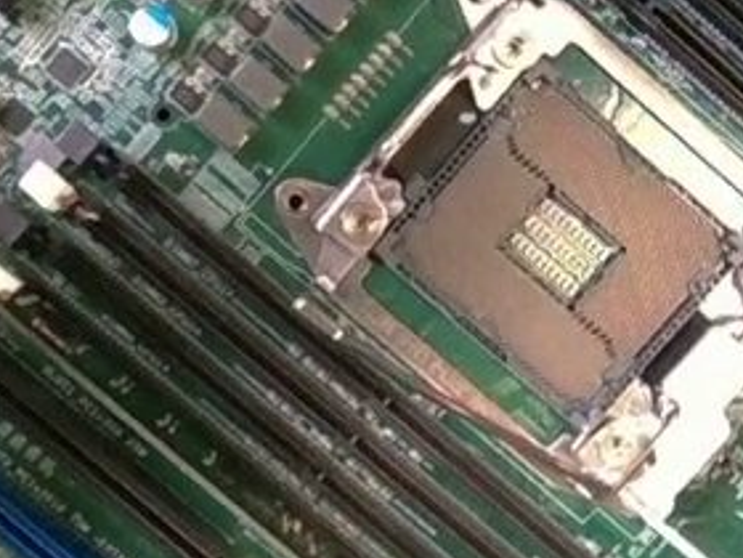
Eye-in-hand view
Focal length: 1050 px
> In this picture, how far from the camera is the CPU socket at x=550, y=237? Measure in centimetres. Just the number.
21.6
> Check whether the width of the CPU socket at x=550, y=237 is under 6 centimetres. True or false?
False
